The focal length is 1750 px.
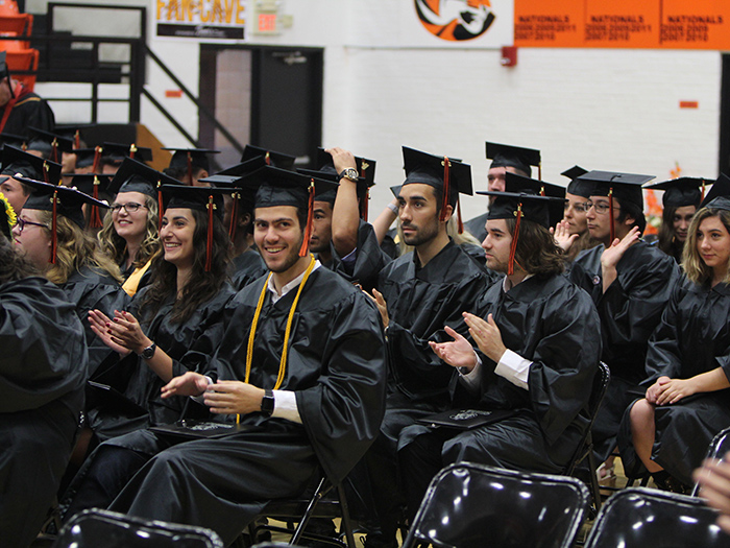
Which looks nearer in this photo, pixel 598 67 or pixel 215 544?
pixel 215 544

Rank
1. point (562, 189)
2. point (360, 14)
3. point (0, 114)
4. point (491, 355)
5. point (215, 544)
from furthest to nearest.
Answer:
point (360, 14)
point (0, 114)
point (562, 189)
point (491, 355)
point (215, 544)

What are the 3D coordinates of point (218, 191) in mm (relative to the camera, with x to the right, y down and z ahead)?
(-701, -394, 8383)

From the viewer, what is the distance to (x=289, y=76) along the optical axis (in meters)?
22.0

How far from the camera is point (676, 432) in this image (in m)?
7.61

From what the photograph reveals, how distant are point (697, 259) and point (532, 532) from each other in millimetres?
3611

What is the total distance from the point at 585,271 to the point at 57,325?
461 cm

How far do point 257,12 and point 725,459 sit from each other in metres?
16.3

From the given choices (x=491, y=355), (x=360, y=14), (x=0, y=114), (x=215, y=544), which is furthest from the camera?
(x=360, y=14)

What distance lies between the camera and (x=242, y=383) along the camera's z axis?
636 centimetres

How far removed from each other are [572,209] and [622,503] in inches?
253

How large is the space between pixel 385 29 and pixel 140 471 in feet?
48.2

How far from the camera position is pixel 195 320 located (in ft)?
26.3

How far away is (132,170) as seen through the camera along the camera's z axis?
10.3m

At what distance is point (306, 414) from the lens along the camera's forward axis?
6.43 m

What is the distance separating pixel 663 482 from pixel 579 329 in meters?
1.49

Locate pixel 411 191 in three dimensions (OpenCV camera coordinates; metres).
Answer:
(0.24, -0.43, 9.05)

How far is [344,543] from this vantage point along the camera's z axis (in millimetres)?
7430

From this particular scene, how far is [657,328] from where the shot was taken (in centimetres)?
862

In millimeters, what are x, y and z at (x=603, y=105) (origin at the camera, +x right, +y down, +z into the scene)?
(2613, -1841, 19219)

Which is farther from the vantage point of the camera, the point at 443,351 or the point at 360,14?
the point at 360,14

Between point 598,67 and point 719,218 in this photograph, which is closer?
point 719,218

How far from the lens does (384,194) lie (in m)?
20.6
